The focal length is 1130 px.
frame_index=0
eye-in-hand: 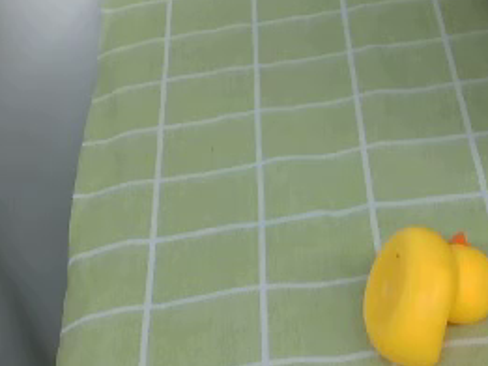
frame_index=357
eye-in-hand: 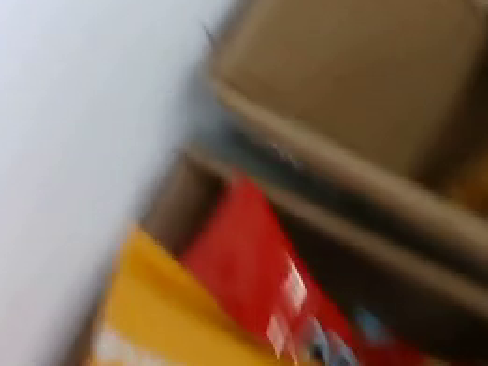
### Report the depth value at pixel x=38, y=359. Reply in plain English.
Roughly 0.44 m from the viewpoint.

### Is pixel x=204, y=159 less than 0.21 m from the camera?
No.

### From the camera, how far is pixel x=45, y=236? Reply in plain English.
Looks like 0.42 m.

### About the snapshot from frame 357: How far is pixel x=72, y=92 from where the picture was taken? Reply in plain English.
Around 0.39 m.

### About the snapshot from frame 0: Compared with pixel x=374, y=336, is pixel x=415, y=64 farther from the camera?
Yes.

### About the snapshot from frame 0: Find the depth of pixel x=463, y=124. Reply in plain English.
Close to 0.51 m.

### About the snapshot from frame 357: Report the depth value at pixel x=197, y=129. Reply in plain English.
It's 0.45 m away.

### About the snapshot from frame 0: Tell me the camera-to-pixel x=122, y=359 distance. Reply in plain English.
Roughly 0.44 m from the viewpoint.

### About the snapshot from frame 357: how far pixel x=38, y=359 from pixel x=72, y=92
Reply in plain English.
Around 0.12 m.

